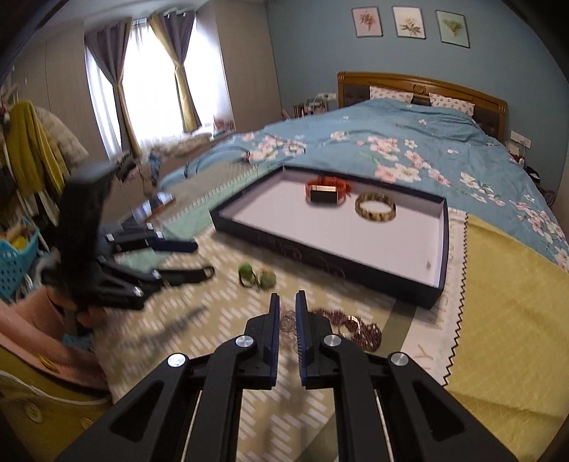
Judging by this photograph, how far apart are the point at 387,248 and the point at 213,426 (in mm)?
246

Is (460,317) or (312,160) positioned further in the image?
(312,160)

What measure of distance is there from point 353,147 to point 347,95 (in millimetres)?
1859

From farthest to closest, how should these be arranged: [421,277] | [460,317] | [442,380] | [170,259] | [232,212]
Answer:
[232,212], [170,259], [421,277], [460,317], [442,380]

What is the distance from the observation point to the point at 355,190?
338mm

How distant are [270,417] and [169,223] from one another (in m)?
0.34

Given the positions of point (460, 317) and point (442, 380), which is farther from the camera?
point (460, 317)

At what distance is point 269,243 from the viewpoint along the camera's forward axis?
252mm

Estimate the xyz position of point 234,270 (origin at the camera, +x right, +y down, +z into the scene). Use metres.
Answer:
(-0.059, 0.028, 0.245)

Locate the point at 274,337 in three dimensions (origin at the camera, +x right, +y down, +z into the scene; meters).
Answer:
(-0.005, 0.038, 0.084)

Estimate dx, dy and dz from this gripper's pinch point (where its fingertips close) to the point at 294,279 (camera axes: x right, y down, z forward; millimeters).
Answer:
(8, -2, 97)

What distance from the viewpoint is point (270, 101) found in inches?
96.32

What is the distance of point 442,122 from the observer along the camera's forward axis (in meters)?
1.15

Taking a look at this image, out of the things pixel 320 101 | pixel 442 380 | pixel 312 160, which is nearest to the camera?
pixel 442 380

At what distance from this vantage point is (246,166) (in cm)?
50.1

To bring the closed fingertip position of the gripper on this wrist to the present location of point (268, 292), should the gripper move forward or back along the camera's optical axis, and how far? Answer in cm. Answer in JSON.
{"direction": "forward", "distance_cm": 8.8}

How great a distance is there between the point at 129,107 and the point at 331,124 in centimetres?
211.7

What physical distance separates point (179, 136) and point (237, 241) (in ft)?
8.02

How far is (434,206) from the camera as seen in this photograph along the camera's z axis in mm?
271

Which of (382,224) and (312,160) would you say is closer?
(382,224)

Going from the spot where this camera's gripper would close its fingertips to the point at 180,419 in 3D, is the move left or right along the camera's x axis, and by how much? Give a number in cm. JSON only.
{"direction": "left", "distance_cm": 3.5}

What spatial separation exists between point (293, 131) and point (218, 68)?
1723 mm

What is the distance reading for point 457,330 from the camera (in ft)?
0.48

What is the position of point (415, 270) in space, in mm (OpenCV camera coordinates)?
(142, 26, 209)

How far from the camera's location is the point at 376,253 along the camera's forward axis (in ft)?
0.77

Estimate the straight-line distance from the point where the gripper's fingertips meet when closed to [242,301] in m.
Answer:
0.10

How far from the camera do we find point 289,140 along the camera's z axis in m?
1.03
